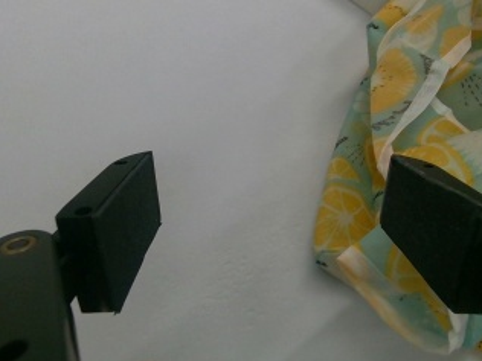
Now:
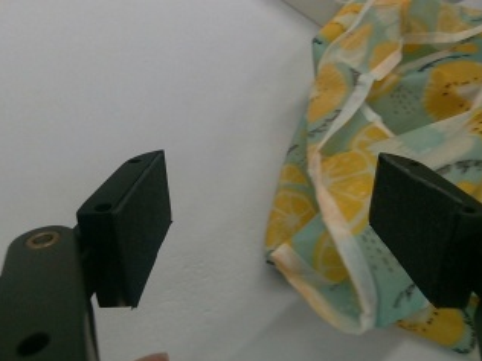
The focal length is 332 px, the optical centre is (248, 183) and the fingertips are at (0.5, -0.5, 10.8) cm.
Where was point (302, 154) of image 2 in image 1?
[354, 147]
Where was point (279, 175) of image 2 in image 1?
[328, 169]
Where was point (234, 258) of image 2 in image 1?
[279, 255]
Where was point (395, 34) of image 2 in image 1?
[467, 17]
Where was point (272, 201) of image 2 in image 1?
[320, 197]
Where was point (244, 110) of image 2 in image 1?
[288, 99]
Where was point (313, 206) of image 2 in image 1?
[365, 204]
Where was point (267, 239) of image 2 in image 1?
[316, 238]
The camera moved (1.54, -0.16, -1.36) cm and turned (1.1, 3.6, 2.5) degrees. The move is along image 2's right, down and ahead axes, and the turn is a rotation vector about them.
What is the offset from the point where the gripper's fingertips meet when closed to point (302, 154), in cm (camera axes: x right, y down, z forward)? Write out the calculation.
Same point in image 1: (354, 147)
Lens distortion: small
With the camera's turn undone = (354, 147) rotated by (-1.1, -3.6, -2.5) degrees = (330, 150)
Shift in x = 330 - 302 = 28 px
Pixels from centre = 330 - 248 = 82 px
Depth = (focal length × move right - pixels from centre × move ahead) / shift = (332 × 1.54 - 82 × (-1.36)) / 28 = (511.28 - (-111.52)) / 28 = 622.8 / 28 = 22.2 cm
Right of the camera = (x - centre x) × depth / focal length = (302 - 248) × 22.2 / 332 = 3.6 cm
Down from the camera = (y - centre y) × depth / focal length = (154 - 183) × 22.2 / 332 = -1.9 cm
Offset = (right, down, depth) - fingertips = (3.6, -1.9, 22.2) - (0.5, -0.5, 10.8) = (3.1, -1.4, 11.4) cm
Would the fingertips close on that exact spot? no
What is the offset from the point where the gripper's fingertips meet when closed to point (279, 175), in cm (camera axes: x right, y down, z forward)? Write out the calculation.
Same point in image 1: (328, 169)
Lens distortion: small
With the camera's turn undone = (328, 169) rotated by (-1.1, -3.6, -2.5) degrees = (306, 173)
Shift in x = 306 - 279 = 27 px
Pixels from centre = 306 - 248 = 58 px
Depth = (focal length × move right - pixels from centre × move ahead) / shift = (332 × 1.54 - 58 × (-1.36)) / 27 = (511.28 - (-78.88)) / 27 = 590.16 / 27 = 21.9 cm
Right of the camera = (x - centre x) × depth / focal length = (279 - 248) × 21.9 / 332 = 2.0 cm
Down from the camera = (y - centre y) × depth / focal length = (175 - 183) × 21.9 / 332 = -0.5 cm
Offset = (right, down, depth) - fingertips = (2.0, -0.5, 21.9) - (0.5, -0.5, 10.8) = (1.5, 0.0, 11.1) cm
Would the fingertips close on that exact spot? no
